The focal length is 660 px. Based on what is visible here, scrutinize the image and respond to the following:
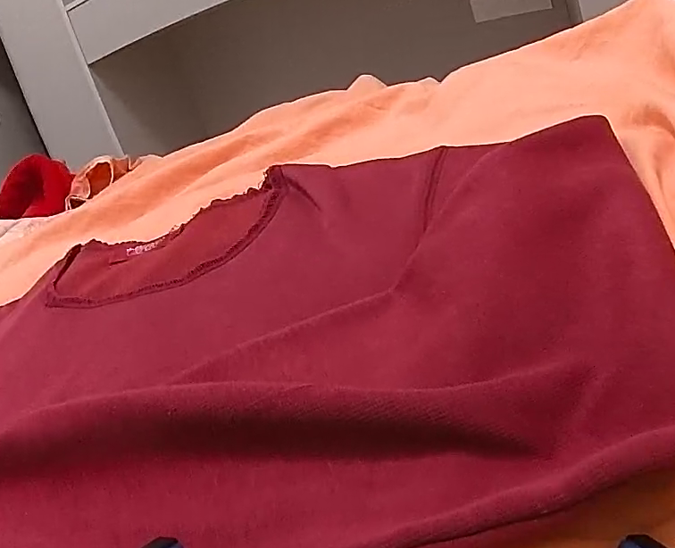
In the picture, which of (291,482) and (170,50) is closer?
(291,482)

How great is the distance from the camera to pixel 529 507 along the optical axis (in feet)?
0.442

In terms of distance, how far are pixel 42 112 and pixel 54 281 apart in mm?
1844

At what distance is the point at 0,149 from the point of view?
2173mm

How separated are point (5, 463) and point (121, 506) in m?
0.062

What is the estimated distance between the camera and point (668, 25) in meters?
0.361

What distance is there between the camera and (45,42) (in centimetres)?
186.7

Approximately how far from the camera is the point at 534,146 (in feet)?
0.816

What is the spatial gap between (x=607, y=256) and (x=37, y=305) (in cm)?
33.9

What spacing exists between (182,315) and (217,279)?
33mm

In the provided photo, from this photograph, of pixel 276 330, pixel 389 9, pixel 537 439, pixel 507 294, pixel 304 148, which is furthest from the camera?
pixel 389 9

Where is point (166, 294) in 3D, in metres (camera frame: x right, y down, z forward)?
(-0.087, 0.009, 0.328)

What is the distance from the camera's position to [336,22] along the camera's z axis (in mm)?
2174

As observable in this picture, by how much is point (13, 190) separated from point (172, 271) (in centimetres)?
115.2

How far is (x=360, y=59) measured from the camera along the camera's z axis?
222.0 cm

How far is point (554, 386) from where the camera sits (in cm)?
16.7

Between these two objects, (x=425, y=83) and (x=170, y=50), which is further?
(x=170, y=50)

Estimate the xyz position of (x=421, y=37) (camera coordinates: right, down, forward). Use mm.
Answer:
(267, -814, 2140)

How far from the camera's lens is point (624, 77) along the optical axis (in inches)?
14.68

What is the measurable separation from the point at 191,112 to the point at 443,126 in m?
2.091

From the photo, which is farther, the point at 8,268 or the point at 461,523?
the point at 8,268

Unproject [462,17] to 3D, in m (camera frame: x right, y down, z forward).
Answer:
(0.395, -0.874, 2.078)

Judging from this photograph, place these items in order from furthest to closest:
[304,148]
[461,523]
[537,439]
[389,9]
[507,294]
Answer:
1. [389,9]
2. [304,148]
3. [507,294]
4. [537,439]
5. [461,523]
